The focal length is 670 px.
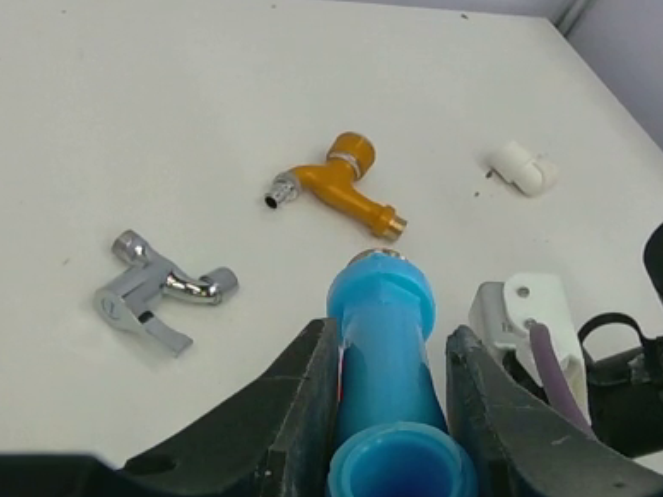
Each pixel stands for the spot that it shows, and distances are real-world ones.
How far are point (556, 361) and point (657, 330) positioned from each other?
0.387m

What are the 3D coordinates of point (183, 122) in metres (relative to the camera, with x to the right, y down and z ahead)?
(-0.123, -0.106, 0.572)

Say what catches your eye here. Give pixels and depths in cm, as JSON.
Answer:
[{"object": "blue faucet", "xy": [383, 342], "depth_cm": 13.4}]

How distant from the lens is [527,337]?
299 millimetres

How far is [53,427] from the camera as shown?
1.254ft

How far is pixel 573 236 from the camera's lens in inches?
26.04

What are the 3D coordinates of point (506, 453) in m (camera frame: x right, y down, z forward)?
(0.021, 0.024, 0.077)

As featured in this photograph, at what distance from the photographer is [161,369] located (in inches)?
16.72

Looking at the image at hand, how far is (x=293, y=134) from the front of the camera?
2.003ft

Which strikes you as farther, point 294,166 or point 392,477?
point 294,166

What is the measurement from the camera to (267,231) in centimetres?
52.6

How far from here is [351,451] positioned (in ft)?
0.318

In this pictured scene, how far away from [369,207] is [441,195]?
10.6 centimetres

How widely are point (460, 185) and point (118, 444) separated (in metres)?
0.399

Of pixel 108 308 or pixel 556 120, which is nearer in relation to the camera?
pixel 108 308

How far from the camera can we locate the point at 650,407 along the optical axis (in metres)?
0.328

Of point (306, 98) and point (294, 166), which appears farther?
point (306, 98)

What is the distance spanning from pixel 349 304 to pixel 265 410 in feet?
0.211
